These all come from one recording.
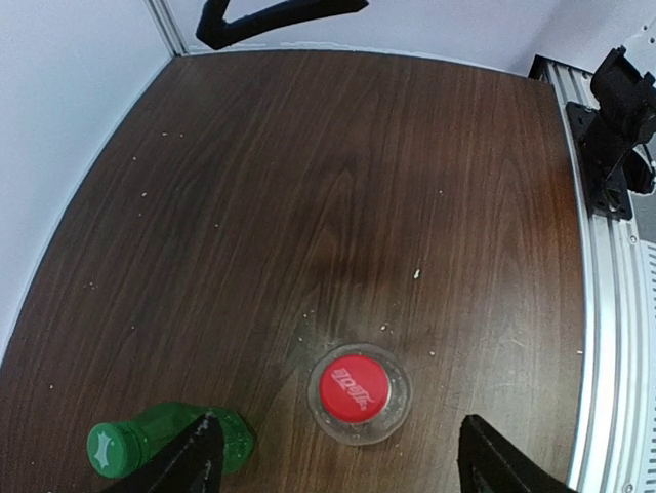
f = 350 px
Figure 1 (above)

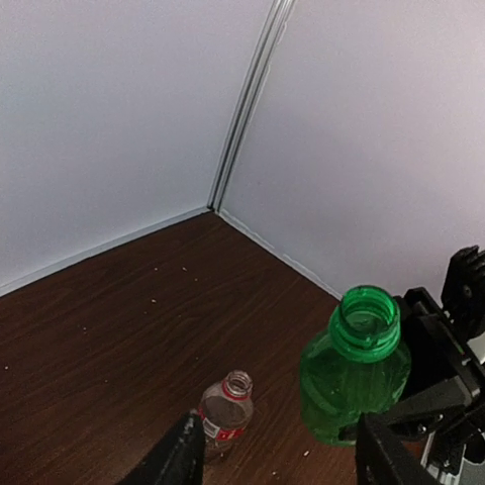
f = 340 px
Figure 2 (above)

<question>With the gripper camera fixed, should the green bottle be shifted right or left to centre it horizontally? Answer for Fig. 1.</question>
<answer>Right.</answer>
